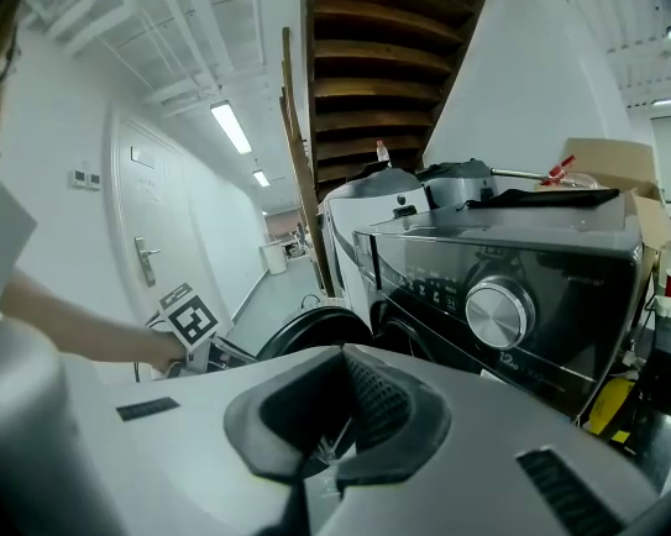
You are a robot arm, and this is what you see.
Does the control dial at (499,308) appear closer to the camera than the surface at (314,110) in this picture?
Yes
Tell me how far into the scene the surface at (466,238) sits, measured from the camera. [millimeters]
Looks like 162 mm.
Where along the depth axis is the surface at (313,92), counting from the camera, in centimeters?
Close to 93.5 cm.
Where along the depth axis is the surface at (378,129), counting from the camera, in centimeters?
The depth is 137.4 cm.
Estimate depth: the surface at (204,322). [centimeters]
Roughly 23.0 cm.
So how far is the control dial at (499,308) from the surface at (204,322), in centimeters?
Around 33.8 cm.
